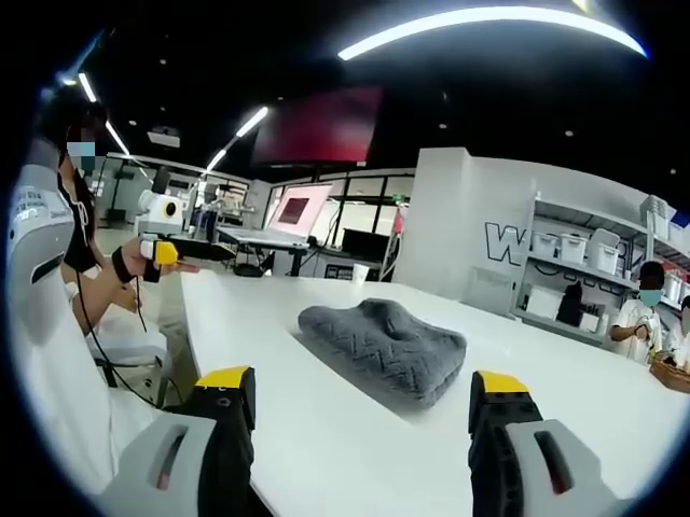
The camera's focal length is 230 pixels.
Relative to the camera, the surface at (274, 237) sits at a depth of 0.75m.
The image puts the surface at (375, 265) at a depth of 2.81m.
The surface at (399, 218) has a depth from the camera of 2.92m.
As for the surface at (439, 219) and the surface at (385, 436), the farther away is the surface at (439, 219).
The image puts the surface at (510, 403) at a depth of 0.07m.
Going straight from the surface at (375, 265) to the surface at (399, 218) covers 0.72m.
